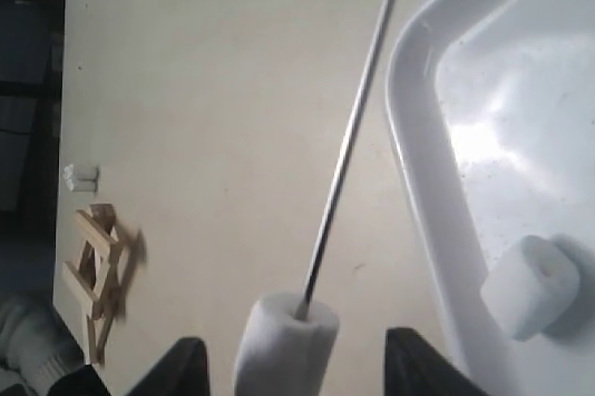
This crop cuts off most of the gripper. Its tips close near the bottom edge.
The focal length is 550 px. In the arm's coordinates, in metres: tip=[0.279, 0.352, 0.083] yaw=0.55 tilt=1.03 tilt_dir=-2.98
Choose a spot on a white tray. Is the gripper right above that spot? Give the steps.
White tray: at (518, 85)
Spot straight below the gripper: (513, 339)
Offset right in the image ≈ -0.011 m
Offset up in the image ≈ 0.080 m
Image right, in the arm's axes = (cos(yaw), sin(yaw)) = (cos(0.55), sin(0.55)) = (0.853, 0.523)
Image up, in the arm's axes = (-sin(yaw), cos(yaw)) = (-0.523, 0.853)
Move = offset right × image right + offset up × image up = -0.011 × (0.853, 0.523) + 0.080 × (-0.523, 0.853) = (-0.051, 0.062) m
Target = tip + move = (0.279, 0.352) + (-0.051, 0.062) = (0.228, 0.414) m
Distance to move = √((-0.051)² + 0.062²) = 0.080 m
Lined up (within 0.02 m)? 0.080 ≥ 0.02, so no
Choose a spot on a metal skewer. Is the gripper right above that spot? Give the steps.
Metal skewer: at (379, 32)
Spot straight below the gripper: (513, 339)
Offset right in the image ≈ -0.078 m
Offset up in the image ≈ 0.114 m
Image right, in the arm's axes = (cos(yaw), sin(yaw)) = (cos(0.55), sin(0.55)) = (0.853, 0.523)
Image up, in the arm's axes = (-sin(yaw), cos(yaw)) = (-0.523, 0.853)
Move = offset right × image right + offset up × image up = -0.078 × (0.853, 0.523) + 0.114 × (-0.523, 0.853) = (-0.126, 0.056) m
Target = tip + move = (0.279, 0.352) + (-0.126, 0.056) = (0.153, 0.408) m
Distance to move = √((-0.126)² + 0.056²) = 0.138 m
Lined up (within 0.02 m)? 0.138 ≥ 0.02, so no
